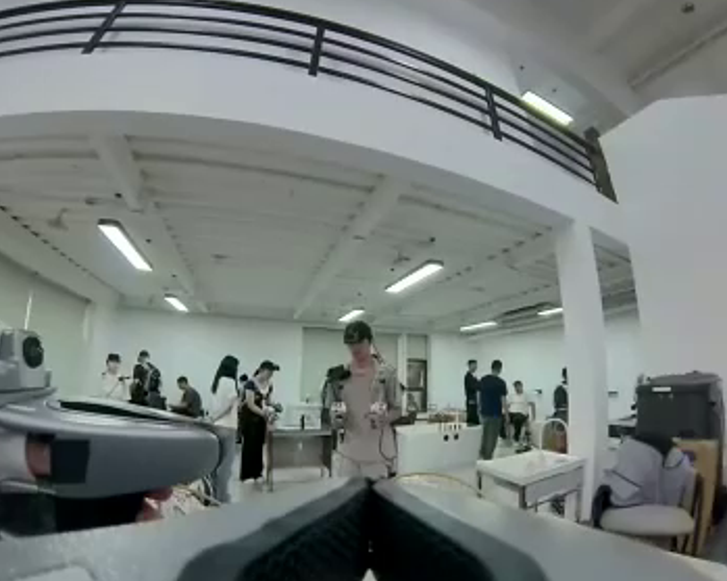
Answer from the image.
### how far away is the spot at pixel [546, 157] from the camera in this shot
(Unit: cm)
266.2 centimetres

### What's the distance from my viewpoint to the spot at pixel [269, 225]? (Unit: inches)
120.7 inches

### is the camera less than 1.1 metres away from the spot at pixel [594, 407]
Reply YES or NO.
NO

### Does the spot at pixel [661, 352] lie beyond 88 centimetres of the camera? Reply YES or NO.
YES

